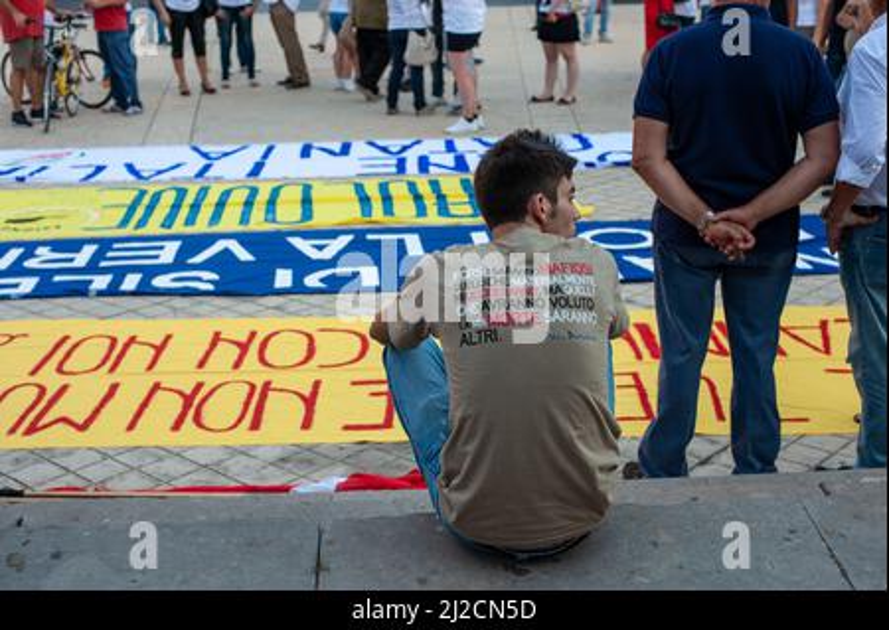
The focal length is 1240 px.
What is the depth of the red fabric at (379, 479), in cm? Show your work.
Opposite edges: (339, 482), (423, 479)
Actual size ≈ 29.7 cm
Size in pixels = sqrt((423 - 339)^2 + (482 - 479)^2) = 84 px
Distance from the camera = focal length * actual size / size in pixels = 1240 * 29.7 / 84 = 438.4 cm
